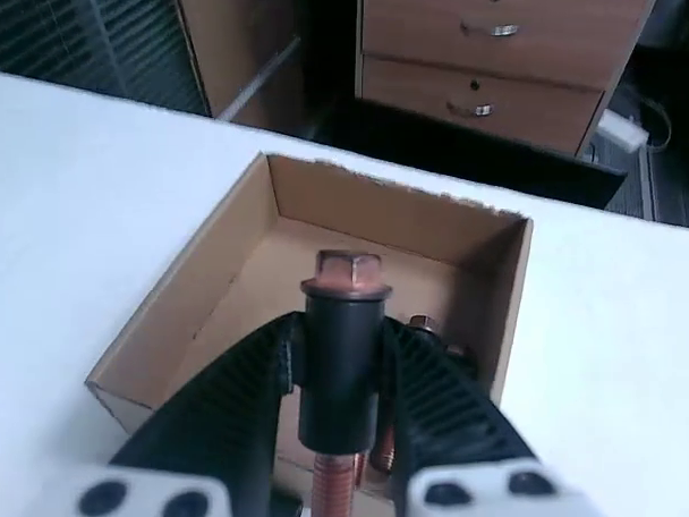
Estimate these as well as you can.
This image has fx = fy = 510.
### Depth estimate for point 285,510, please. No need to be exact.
About 8 inches

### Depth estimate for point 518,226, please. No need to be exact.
About 10 inches

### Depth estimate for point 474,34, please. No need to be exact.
About 39 inches

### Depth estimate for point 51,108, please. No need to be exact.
About 16 inches

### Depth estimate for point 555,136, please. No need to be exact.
About 44 inches

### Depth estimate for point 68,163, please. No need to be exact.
About 14 inches

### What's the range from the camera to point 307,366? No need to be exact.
About 5 inches

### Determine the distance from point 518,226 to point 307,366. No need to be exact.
About 7 inches

